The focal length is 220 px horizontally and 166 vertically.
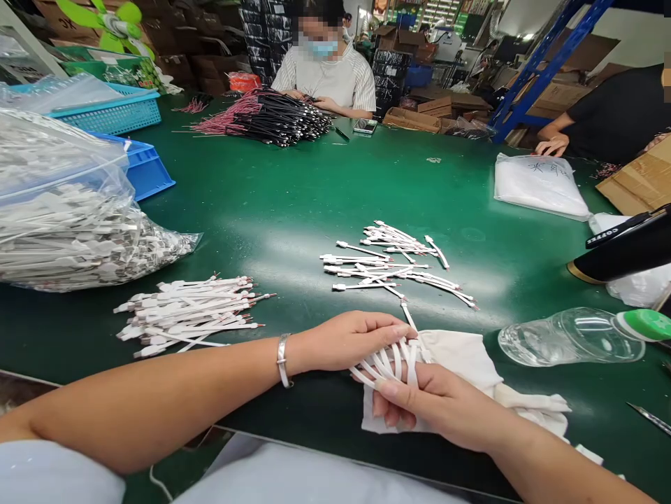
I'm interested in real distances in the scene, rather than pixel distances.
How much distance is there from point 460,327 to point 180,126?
1.03 metres

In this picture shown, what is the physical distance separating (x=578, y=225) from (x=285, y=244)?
28.25 inches

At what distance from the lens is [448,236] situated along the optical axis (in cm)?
43.4

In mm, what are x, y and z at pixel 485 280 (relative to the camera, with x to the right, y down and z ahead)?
(258, 65, 361)

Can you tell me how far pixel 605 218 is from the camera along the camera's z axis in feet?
1.54

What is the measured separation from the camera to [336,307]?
313mm

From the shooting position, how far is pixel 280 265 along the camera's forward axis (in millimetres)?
361

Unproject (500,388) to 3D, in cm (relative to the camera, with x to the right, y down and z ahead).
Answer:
(19.1, 20.9, 24.1)

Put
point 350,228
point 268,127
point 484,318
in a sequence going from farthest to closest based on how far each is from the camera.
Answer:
point 268,127
point 350,228
point 484,318

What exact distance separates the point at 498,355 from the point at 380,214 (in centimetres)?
37.2

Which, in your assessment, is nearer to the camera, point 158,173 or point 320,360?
point 320,360

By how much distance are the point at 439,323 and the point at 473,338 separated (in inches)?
1.86

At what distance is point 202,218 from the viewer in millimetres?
435

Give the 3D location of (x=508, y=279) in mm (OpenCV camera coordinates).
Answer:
(307, 65, 369)

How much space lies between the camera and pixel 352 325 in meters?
0.21

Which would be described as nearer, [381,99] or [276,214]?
[276,214]

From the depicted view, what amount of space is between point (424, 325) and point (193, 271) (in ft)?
1.15

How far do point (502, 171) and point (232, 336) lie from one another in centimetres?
85.9

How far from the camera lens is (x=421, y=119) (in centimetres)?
174.5

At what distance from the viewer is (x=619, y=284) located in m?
0.35

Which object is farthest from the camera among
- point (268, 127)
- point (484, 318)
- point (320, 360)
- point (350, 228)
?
point (268, 127)

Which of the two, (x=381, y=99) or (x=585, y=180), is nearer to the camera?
(x=585, y=180)

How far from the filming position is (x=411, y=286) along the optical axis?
1.120 ft
